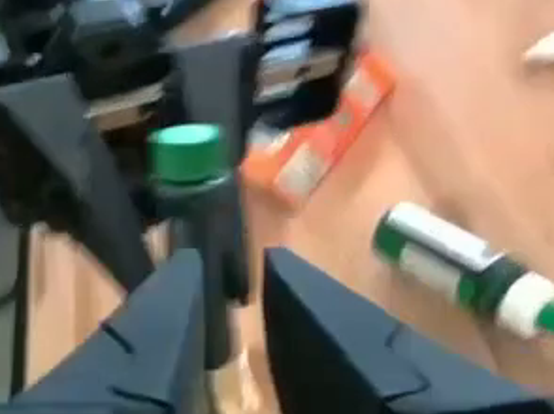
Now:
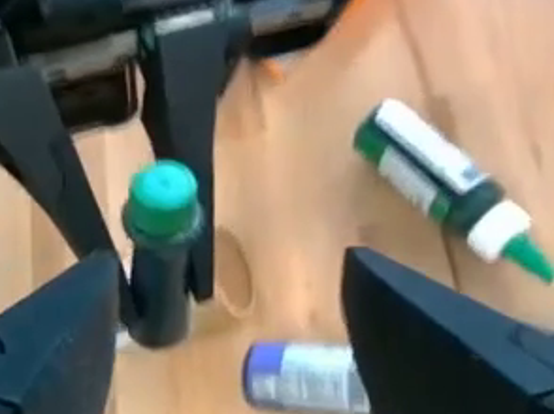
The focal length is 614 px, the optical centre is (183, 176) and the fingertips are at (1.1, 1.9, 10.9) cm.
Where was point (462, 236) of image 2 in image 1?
[493, 315]
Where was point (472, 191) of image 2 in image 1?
[491, 266]
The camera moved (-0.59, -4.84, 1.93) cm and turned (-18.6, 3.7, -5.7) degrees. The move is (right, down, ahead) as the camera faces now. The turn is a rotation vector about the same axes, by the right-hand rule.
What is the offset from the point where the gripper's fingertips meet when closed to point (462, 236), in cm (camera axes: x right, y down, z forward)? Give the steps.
Same point in image 1: (493, 315)
Lens distortion: small
With the camera's turn undone = (493, 315) rotated by (18.6, -3.7, 5.7) degrees = (433, 139)
Parallax in y = 139 - 236 = -97 px
Pixels from centre = 139 - 176 = -37 px
Depth = (focal length * move down - pixels from centre * move ahead) / parallax = (614 * (-4.84) - (-37) * 1.93) / (-97) = (-2971.76 - (-71.41)) / (-97) = -2900.35 / (-97) = 29.9 cm
Right of the camera = (x - centre x) * depth / focal length = (462 - 183) * 29.9 / 614 = 13.6 cm
Down from the camera = (y - centre y) * depth / focal length = (236 - 176) * 29.9 / 614 = 2.9 cm
Offset = (right, down, depth) - fingertips = (13.6, 2.9, 29.9) - (1.1, 1.9, 10.9) = (12.5, 1.0, 19.0) cm
Between the fingers? no
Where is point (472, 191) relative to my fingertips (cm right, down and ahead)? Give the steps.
Same point in image 1: (491, 266)
Lens distortion: small
With the camera's turn undone = (491, 266) rotated by (18.6, -3.7, 5.7) degrees = (442, 93)
Parallax in y = 93 - 191 = -98 px
Pixels from centre = 93 - 176 = -83 px
Depth = (focal length * move down - pixels from centre * move ahead) / parallax = (614 * (-4.84) - (-83) * 1.93) / (-98) = (-2971.76 - (-160.19)) / (-98) = -2811.57 / (-98) = 28.7 cm
Right of the camera = (x - centre x) * depth / focal length = (472 - 183) * 28.7 / 614 = 13.5 cm
Down from the camera = (y - centre y) * depth / focal length = (191 - 176) * 28.7 / 614 = 0.7 cm
Offset = (right, down, depth) - fingertips = (13.5, 0.7, 28.7) - (1.1, 1.9, 10.9) = (12.4, -1.2, 17.8) cm
Between the fingers? no
